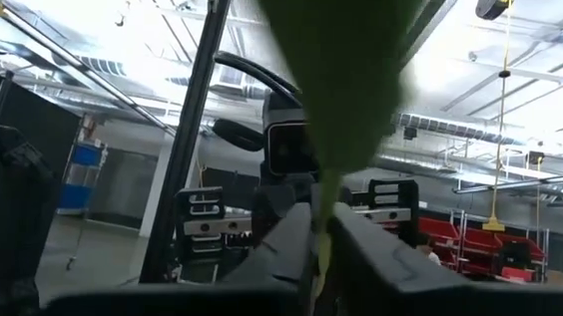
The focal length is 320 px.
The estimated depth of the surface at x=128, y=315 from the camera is 0.04 metres.
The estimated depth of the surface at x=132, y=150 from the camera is 4.91 metres.
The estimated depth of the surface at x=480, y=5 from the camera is 2.30 metres.
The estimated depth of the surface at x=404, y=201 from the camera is 0.24 metres.
